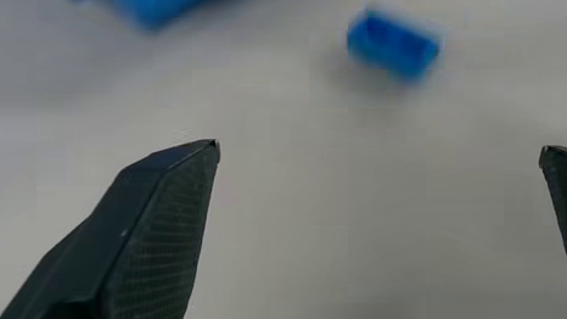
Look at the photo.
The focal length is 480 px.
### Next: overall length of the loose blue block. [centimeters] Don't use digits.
Three centimetres

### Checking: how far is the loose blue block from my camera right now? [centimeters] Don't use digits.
Seventeen centimetres

